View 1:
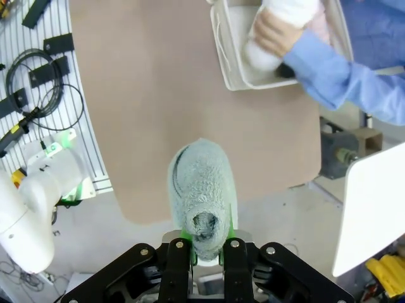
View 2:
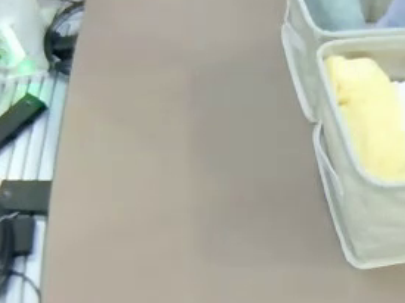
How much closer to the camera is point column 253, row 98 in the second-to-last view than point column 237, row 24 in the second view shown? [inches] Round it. 12 inches
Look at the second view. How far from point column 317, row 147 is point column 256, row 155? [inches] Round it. 3 inches
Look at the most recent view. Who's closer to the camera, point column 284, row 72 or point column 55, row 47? point column 284, row 72
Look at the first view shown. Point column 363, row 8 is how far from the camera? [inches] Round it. 15 inches
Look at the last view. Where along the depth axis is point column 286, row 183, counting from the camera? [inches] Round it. 25 inches
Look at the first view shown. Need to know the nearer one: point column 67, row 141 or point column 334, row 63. point column 334, row 63
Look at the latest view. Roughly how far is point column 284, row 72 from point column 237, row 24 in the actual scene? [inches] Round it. 6 inches
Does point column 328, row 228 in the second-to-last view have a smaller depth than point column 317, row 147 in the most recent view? no
